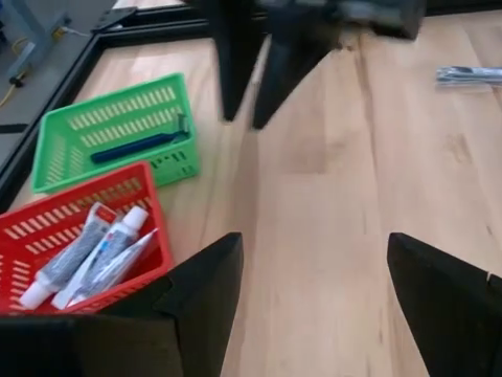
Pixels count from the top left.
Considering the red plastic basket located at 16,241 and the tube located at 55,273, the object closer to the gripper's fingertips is the tube.
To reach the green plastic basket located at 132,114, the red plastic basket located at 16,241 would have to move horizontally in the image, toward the right.
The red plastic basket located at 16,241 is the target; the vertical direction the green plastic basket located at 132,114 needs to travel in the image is down.
